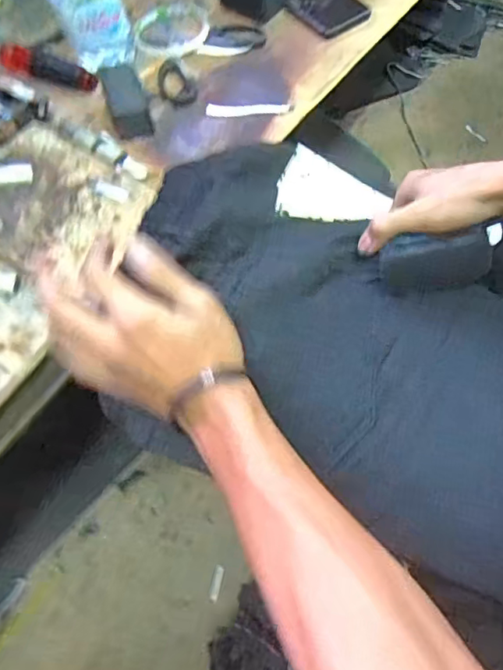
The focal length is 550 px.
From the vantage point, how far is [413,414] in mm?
423

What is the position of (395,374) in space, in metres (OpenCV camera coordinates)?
(0.121, 0.029, 0.436)

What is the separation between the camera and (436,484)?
15.84 inches

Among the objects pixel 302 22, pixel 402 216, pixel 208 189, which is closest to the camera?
pixel 402 216

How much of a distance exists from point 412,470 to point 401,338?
10.5 centimetres

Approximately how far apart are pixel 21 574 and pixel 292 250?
1015mm

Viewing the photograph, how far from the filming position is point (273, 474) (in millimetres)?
332

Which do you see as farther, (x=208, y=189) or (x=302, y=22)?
(x=302, y=22)

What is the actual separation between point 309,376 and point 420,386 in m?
0.09

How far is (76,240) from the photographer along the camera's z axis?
526mm

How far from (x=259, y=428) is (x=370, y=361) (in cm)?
12.5

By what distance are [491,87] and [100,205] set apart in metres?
1.49

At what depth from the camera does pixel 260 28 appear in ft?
2.02

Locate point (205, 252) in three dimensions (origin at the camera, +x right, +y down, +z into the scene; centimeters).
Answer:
(-3.2, -7.3, 47.2)

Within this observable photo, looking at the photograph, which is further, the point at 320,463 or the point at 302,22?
the point at 302,22

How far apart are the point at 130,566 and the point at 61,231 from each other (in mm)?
864

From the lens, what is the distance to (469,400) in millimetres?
421

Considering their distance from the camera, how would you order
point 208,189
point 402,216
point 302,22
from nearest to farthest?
1. point 402,216
2. point 208,189
3. point 302,22

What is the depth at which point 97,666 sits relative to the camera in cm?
116.0

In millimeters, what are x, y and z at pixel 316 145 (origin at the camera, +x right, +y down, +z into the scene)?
(172, -489, 1330)

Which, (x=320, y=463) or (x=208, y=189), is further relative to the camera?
(x=208, y=189)

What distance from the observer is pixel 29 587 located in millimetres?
1207

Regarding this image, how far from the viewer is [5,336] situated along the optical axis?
518mm
